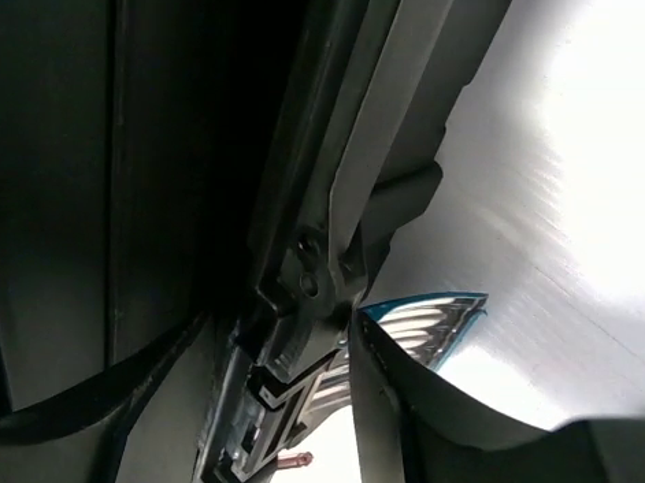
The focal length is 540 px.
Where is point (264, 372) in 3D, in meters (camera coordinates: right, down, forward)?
(-0.016, 0.035, 0.143)

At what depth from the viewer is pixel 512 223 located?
0.649ft

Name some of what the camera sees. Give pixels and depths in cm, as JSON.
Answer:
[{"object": "side latch", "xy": [289, 385], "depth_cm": 14.3}]

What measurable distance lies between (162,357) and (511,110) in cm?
14.3

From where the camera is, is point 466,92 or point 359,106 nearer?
point 359,106

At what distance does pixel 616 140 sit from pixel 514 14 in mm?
51

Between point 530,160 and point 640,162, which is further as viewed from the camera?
point 530,160

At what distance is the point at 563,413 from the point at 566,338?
0.03 m

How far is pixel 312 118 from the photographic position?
0.359ft

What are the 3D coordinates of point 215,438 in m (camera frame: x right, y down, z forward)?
(-0.032, 0.060, 0.159)

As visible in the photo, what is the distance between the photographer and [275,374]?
14.0 centimetres

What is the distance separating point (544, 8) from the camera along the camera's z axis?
0.554 feet

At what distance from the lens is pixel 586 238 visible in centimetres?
18.1

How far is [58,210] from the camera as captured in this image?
4.42 inches

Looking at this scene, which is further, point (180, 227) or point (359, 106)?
point (180, 227)

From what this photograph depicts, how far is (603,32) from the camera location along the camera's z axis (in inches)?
6.32

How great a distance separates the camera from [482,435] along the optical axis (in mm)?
39

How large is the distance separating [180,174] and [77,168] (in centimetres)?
2.6
